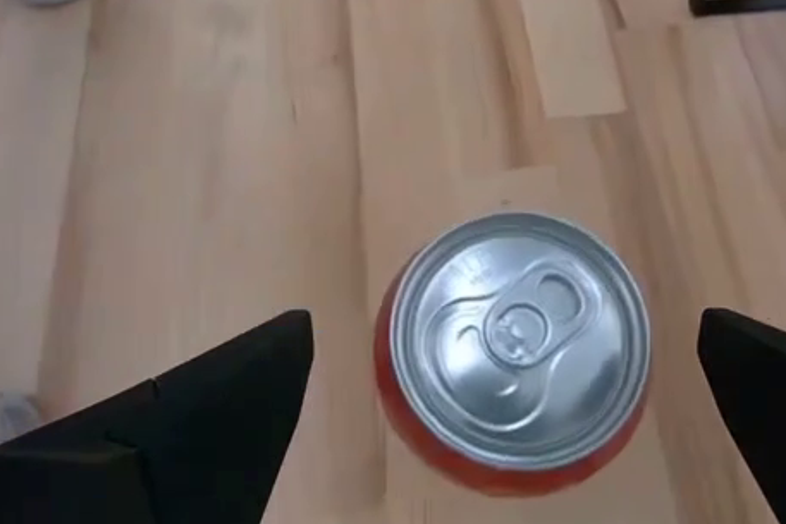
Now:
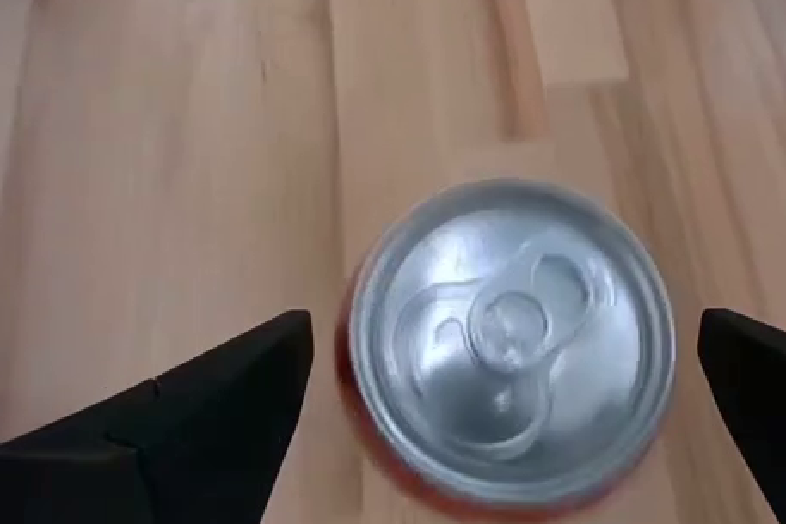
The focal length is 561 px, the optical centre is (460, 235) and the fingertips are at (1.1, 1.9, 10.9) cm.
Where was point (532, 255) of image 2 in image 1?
[535, 274]
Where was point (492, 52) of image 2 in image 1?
[499, 87]
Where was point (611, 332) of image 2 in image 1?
[599, 334]
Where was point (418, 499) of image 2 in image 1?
[444, 471]
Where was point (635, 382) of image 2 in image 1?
[618, 374]
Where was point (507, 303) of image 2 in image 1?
[515, 313]
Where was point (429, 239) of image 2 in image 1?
[451, 263]
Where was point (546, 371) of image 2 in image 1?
[547, 366]
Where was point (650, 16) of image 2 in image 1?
[644, 53]
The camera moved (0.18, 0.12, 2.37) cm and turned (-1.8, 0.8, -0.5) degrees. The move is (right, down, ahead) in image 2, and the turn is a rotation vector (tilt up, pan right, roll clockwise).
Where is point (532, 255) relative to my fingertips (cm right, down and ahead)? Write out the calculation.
In image 1: (535, 274)
Lens distortion: small
Without the rotation = (535, 274) rotated by (1.8, -0.8, 0.5) degrees = (527, 257)
Parallax in x = 527 - 532 = -5 px, too small to triangulate
Depth ≈ 9.6 cm
Right of the camera = (x - centre x) × depth / focal length = (532 - 460) × 9.6 / 561 = 1.2 cm
Down from the camera = (y - centre y) × depth / focal length = (255 - 235) × 9.6 / 561 = 0.3 cm
Offset = (right, down, depth) - fingertips = (1.2, 0.3, 9.6) - (1.1, 1.9, 10.9) = (0.1, -1.6, -1.3) cm
If I closed now, would that point be between the fingertips? no
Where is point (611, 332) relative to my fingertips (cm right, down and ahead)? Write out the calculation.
In image 1: (599, 334)
Lens distortion: small
Without the rotation = (599, 334) rotated by (1.8, -0.8, 0.5) degrees = (589, 317)
Parallax in x = 589 - 611 = -22 px
Pixels from centre = 589 - 460 = 129 px
Depth = (focal length × move right - pixels from centre × move ahead) / parallax = (561 × 0.18 - 129 × 2.37) / (-22) = (100.98 - 305.73) / (-22) = -204.75 / (-22) = 9.3 cm
Right of the camera = (x - centre x) × depth / focal length = (611 - 460) × 9.3 / 561 = 2.5 cm
Down from the camera = (y - centre y) × depth / focal length = (332 - 235) × 9.3 / 561 = 1.6 cm
Offset = (right, down, depth) - fingertips = (2.5, 1.6, 9.3) - (1.1, 1.9, 10.9) = (1.4, -0.3, -1.6) cm
If I closed now, would that point be between the fingertips? yes
